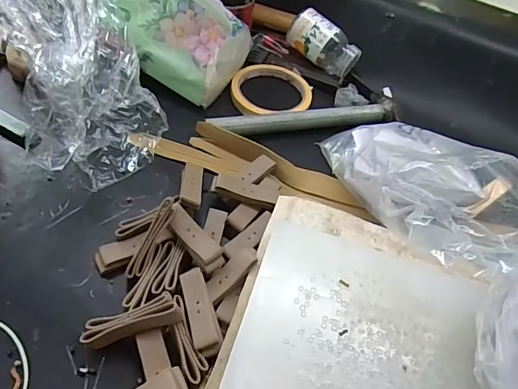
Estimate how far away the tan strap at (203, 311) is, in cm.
31.2
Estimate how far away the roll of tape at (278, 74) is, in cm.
50.1
